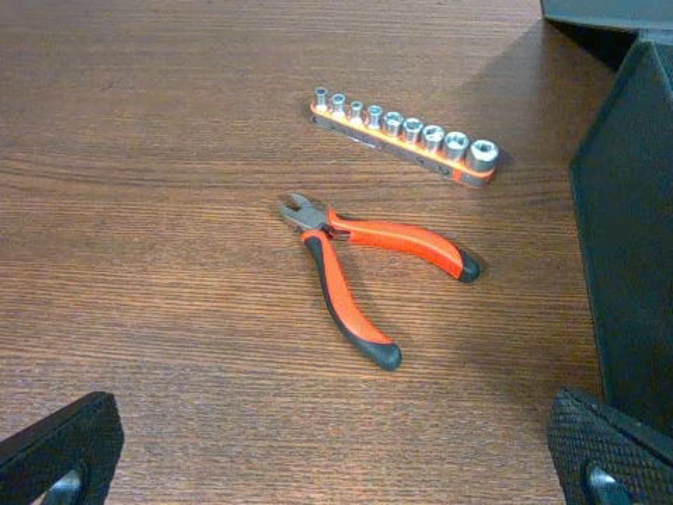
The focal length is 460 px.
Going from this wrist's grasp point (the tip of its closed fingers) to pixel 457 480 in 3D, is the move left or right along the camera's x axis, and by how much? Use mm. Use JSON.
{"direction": "right", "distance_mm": 49}

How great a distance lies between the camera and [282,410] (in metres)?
0.196

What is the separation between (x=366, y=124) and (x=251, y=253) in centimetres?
10.7

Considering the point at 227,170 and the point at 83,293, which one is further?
the point at 227,170

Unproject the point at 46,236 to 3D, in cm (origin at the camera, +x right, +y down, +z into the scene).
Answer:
(-16.0, -0.9, 25.1)

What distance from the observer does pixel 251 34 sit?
355 mm

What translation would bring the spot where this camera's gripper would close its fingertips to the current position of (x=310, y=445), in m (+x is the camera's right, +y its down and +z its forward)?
(-0.010, 0.046, 0.093)

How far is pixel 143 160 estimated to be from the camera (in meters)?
0.281

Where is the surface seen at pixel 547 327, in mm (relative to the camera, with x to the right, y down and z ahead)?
(100, 36, 214)

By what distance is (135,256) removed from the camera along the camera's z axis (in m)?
0.242

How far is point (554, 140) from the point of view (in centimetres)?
28.3

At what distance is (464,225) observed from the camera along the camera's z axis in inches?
9.79

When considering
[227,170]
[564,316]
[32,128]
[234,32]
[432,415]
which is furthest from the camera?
[234,32]

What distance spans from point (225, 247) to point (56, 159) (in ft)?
0.441

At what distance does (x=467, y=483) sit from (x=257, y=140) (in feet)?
0.724

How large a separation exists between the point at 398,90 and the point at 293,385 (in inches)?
8.37

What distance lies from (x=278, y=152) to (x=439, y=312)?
0.459 ft

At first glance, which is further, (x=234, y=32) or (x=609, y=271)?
(x=234, y=32)

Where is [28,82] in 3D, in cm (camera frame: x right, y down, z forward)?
(-22.3, -12.4, 32.8)

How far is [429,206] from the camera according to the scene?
25.6cm

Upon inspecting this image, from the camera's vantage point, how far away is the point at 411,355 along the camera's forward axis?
0.684 ft

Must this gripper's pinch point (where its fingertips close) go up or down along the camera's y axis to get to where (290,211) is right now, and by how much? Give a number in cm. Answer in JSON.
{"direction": "up", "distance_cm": 5.6}

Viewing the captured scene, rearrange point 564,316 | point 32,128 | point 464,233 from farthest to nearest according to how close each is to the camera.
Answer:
point 32,128 > point 464,233 > point 564,316

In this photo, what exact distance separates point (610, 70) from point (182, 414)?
13.83 inches

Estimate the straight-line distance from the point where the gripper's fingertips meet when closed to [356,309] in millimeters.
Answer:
114

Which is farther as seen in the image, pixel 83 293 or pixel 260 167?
pixel 260 167

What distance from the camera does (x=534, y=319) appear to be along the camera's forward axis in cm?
21.7
